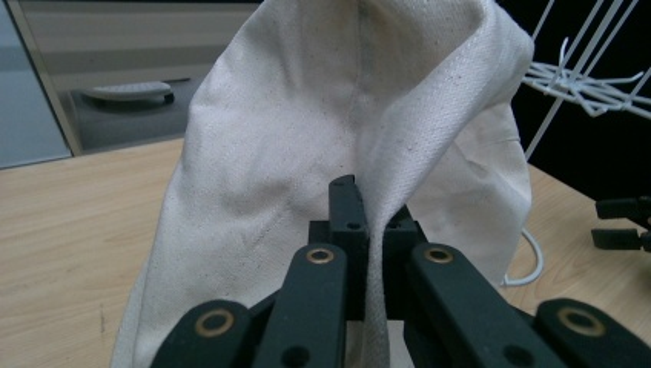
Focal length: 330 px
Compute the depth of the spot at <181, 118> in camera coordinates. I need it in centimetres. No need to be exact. The camera is 180 centimetres from the spot at <181, 118>.
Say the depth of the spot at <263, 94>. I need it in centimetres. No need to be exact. It's 17 centimetres away.
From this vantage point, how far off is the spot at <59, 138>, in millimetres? The spot at <59, 138> sits about 1310 millimetres away.
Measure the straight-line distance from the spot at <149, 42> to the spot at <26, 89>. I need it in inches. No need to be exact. It's about 18 inches.
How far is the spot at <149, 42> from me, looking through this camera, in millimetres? I'd say 1288 millimetres.
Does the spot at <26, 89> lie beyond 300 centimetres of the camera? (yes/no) no
